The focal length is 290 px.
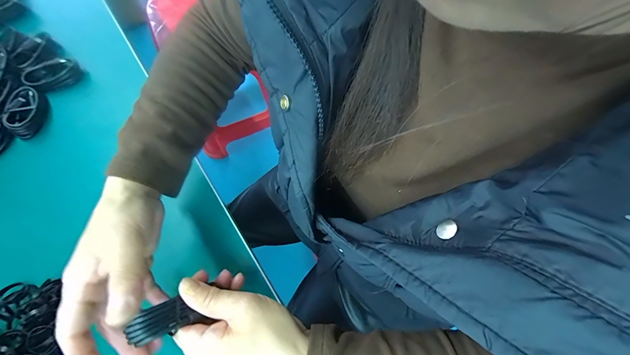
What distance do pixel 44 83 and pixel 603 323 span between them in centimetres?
60.2

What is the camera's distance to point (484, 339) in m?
0.104

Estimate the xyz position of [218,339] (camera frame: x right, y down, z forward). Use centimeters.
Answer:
(-7.1, 11.9, 21.7)

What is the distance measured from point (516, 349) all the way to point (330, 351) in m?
0.157

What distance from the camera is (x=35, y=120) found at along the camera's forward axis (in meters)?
0.402

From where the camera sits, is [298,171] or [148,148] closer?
[298,171]

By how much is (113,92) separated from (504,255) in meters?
0.735

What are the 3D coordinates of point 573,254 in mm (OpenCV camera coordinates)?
(88, 26, 100)

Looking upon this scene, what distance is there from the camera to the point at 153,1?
33.19 inches

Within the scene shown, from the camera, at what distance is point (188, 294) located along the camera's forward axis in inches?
9.19

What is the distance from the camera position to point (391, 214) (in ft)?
0.602

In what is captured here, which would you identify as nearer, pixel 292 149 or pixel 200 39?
pixel 292 149

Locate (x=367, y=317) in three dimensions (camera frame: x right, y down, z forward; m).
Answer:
(0.085, 0.226, 0.474)

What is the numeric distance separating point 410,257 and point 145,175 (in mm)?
234

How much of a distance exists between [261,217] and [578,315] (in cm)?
56.5

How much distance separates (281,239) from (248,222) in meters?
0.078

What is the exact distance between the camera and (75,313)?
215 mm

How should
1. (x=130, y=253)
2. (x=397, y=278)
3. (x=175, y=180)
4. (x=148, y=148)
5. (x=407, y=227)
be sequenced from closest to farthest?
1. (x=397, y=278)
2. (x=407, y=227)
3. (x=130, y=253)
4. (x=148, y=148)
5. (x=175, y=180)

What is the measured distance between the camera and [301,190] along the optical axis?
215 millimetres

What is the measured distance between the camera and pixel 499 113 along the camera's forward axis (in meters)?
0.146

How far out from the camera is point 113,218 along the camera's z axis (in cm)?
21.9

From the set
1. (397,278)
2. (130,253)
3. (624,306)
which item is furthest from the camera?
(130,253)

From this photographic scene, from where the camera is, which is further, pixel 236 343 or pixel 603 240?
pixel 236 343
